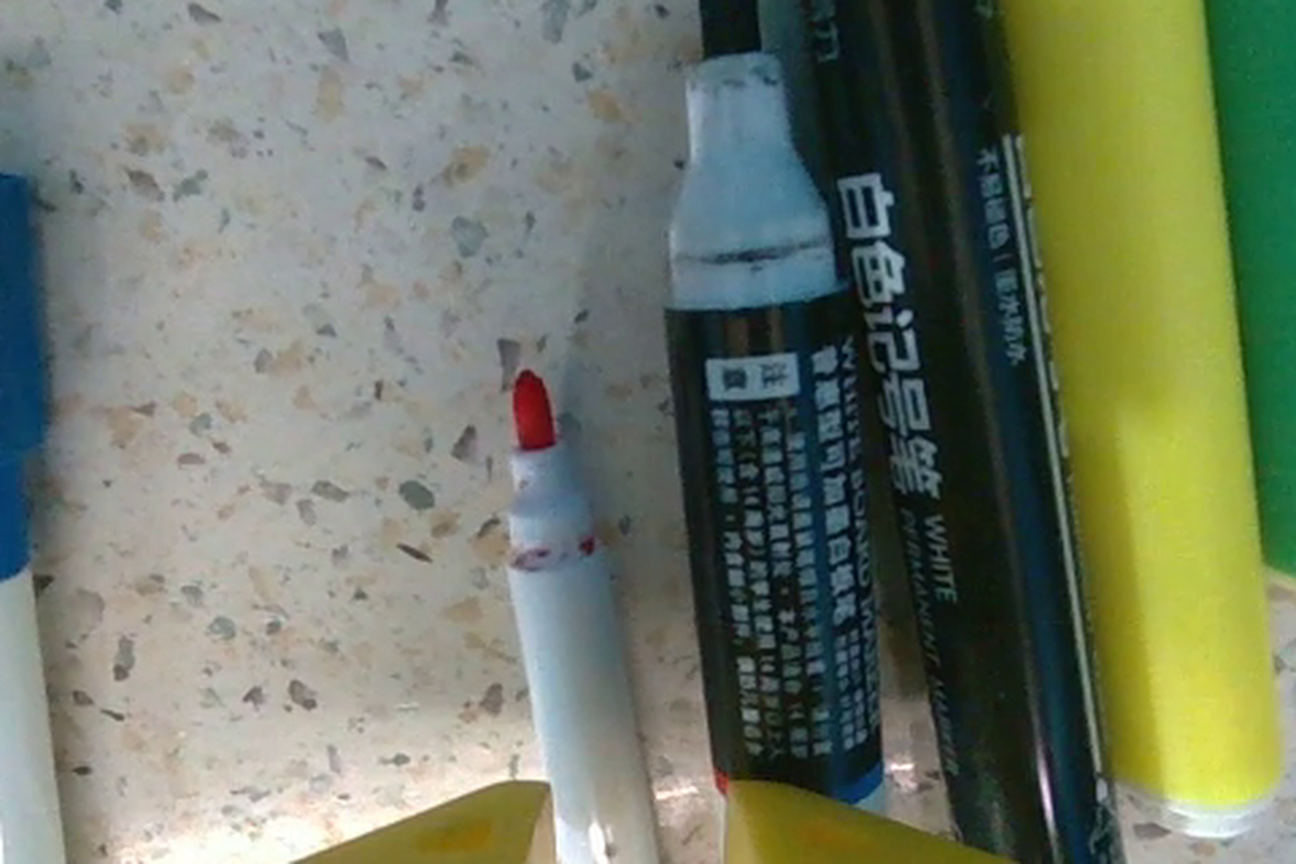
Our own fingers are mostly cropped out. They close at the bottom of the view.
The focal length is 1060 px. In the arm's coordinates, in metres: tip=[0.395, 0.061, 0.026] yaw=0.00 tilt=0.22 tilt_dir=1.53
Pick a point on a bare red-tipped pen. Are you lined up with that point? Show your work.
Bare red-tipped pen: pixel (562, 598)
Where the gripper would land: (638, 767)
Gap right in the picture ≈ -0.007 m
Gap up in the picture ≈ 0.018 m
Picture right, in the arm's axes = (cos(yaw), sin(yaw)) = (cos(0.00), sin(0.00)) = (1.000, 0.000)
Picture up, in the arm's axes = (-sin(yaw), cos(yaw)) = (0.000, 1.000)
Move = gap right × picture right + gap up × picture up = -0.007 × (1.000, 0.000) + 0.018 × (0.000, 1.000) = (-0.007, 0.018) m
Goal = tip + move = (0.395, 0.061) + (-0.007, 0.018) = (0.388, 0.079) m
Distance to move = √((-0.007)² + 0.018²) = 0.019 m
Lined up (within 0.02 m)? 0.019 < 0.02, so yes
